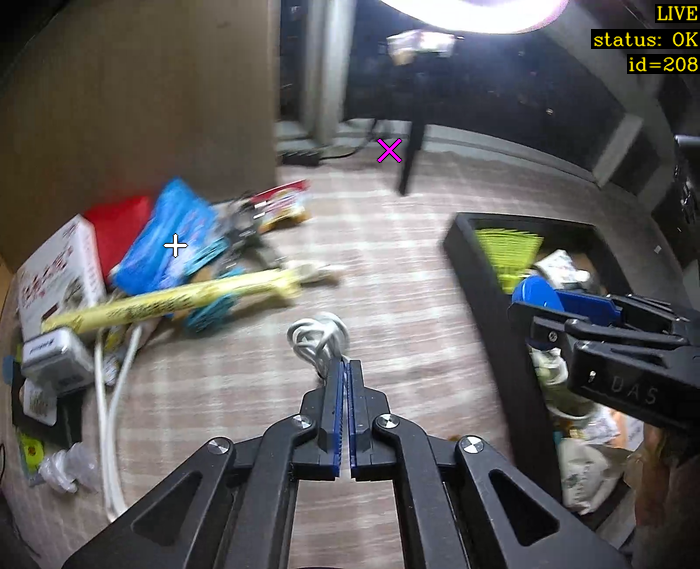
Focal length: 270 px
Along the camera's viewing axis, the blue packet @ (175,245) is 0.20 metres out.
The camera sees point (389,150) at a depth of 0.36 metres.
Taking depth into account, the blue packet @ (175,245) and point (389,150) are 0.32 metres apart.
